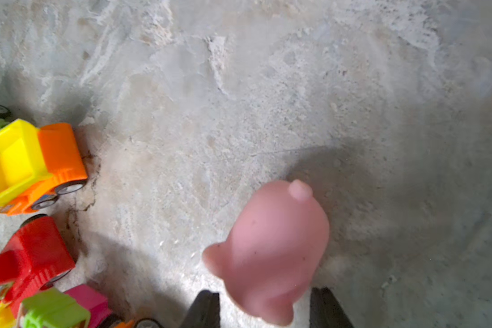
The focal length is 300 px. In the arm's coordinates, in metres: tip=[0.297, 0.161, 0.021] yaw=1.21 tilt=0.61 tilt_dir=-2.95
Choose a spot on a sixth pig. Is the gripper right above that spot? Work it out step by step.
Sixth pig: pixel (274, 249)
Spot straight below the gripper: (259, 304)
Offset right in the picture: about 0.006 m
Offset up in the picture: about 0.018 m
Picture right, in the arm's axes = (cos(yaw), sin(yaw)) = (cos(1.21), sin(1.21)) = (0.353, 0.936)
Picture up, in the arm's axes = (-sin(yaw), cos(yaw)) = (-0.936, 0.353)
Move = offset right * picture right + offset up * picture up = 0.006 * (0.353, 0.936) + 0.018 * (-0.936, 0.353) = (-0.015, 0.012) m
New position = tip + move = (0.297, 0.161) + (-0.015, 0.012) = (0.282, 0.173) m
Length of the move = sqrt((-0.015)^2 + 0.012^2) = 0.019 m
Lined up (within 0.02 m)? 0.019 < 0.02, so yes
